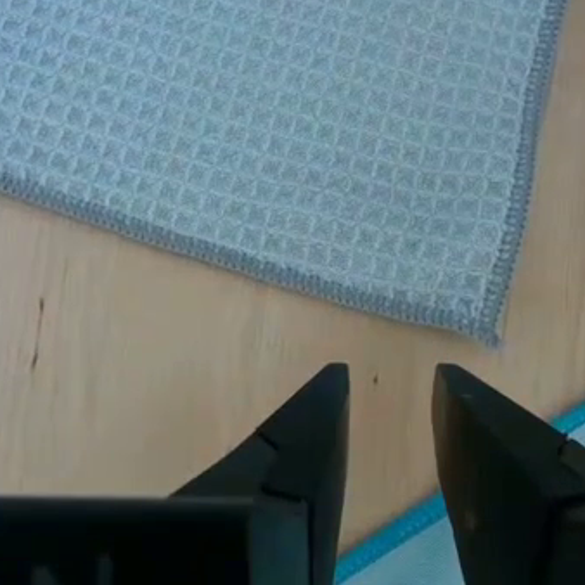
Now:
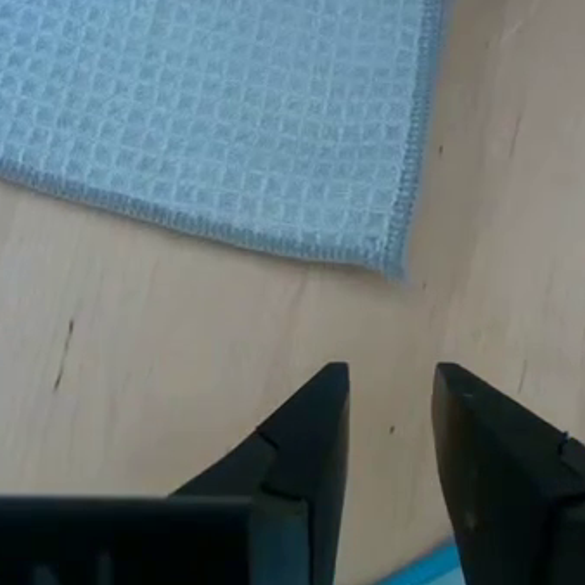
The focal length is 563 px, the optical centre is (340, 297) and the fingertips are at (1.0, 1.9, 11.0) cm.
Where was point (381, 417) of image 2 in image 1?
[363, 373]
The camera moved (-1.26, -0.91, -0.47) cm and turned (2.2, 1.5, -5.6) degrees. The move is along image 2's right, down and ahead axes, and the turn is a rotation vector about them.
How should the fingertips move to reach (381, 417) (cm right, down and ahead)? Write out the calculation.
Same point in image 1: (363, 373)
Lens distortion: small
Without the rotation = (363, 373) rotated by (-2.2, -1.5, 5.6) degrees = (340, 396)
Shift in x = 340 - 381 = -41 px
Pixels from centre = 340 - 340 = 0 px
Depth = (focal length × move right - pixels from centre × move ahead) / shift = (563 × (-1.26) - 0 × (-0.47)) / (-41) = (-709.38 - 0) / (-41) = -709.38 / (-41) = 17.3 cm
Right of the camera = (x - centre x) × depth / focal length = (381 - 340) × 17.3 / 563 = 1.3 cm
Down from the camera = (y - centre y) × depth / focal length = (417 - 297) × 17.3 / 563 = 3.7 cm
Offset = (right, down, depth) - fingertips = (1.3, 3.7, 17.3) - (1.0, 1.9, 11.0) = (0.3, 1.8, 6.3) cm
Would closing now pinch that exact spot? no
